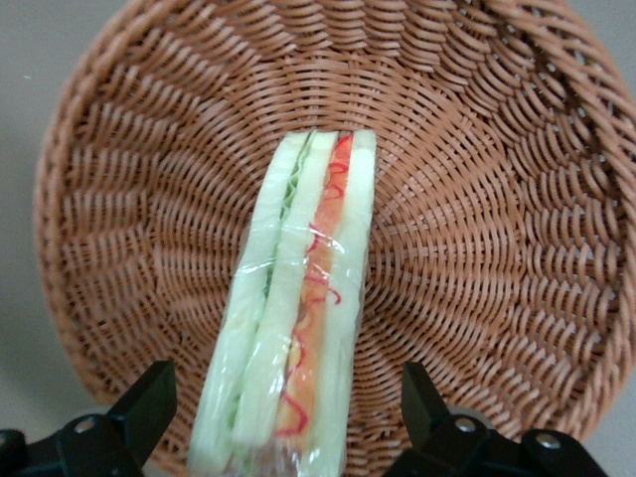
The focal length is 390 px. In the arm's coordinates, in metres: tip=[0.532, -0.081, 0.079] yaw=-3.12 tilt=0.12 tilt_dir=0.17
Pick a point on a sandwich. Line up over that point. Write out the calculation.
Sandwich: pixel (303, 318)
Going straight down, the gripper lands at: (292, 367)
Gap right in the picture: about 0.009 m
Gap up in the picture: about 0.031 m
Picture right, in the arm's axes = (cos(yaw), sin(yaw)) = (cos(-3.12), sin(-3.12)) = (-1.000, -0.022)
Picture up, in the arm's axes = (-sin(yaw), cos(yaw)) = (0.022, -1.000)
Move = gap right * picture right + gap up * picture up = 0.009 * (-1.000, -0.022) + 0.031 * (0.022, -1.000) = (-0.008, -0.031) m
Goal = tip + move = (0.532, -0.081) + (-0.008, -0.031) = (0.524, -0.112) m
Length of the move = sqrt((-0.008)^2 + (-0.031)^2) = 0.032 m
Already lined up (within 0.02 m)? 0.032 >= 0.02, so no
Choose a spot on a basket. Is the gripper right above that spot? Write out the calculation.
Basket: pixel (497, 199)
Going straight down, the gripper lands at: (292, 367)
Gap right in the picture: about 0.099 m
Gap up in the picture: about 0.066 m
Picture right, in the arm's axes = (cos(yaw), sin(yaw)) = (cos(-3.12), sin(-3.12)) = (-1.000, -0.022)
Picture up, in the arm's axes = (-sin(yaw), cos(yaw)) = (0.022, -1.000)
Move = gap right * picture right + gap up * picture up = 0.099 * (-1.000, -0.022) + 0.066 * (0.022, -1.000) = (-0.098, -0.068) m
Goal = tip + move = (0.532, -0.081) + (-0.098, -0.068) = (0.434, -0.149) m
Length of the move = sqrt((-0.098)^2 + (-0.068)^2) = 0.119 m
Lined up (within 0.02 m)? 0.119 >= 0.02, so no
